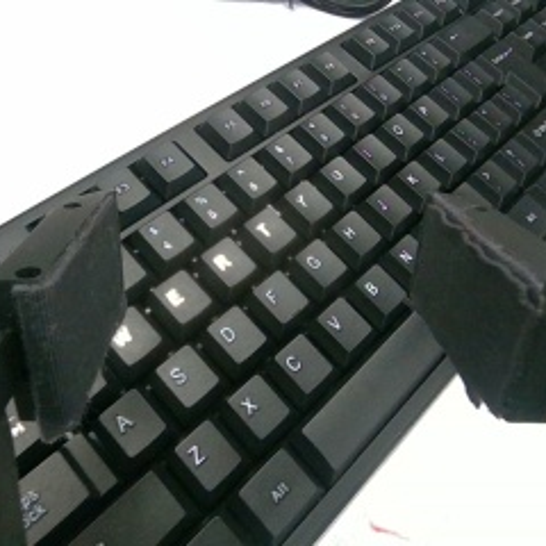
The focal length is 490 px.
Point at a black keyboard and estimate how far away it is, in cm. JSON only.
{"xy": [490, 101], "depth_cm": 20.9}
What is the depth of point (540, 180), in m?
0.20
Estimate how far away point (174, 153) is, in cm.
17.1
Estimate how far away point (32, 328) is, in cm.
7.5
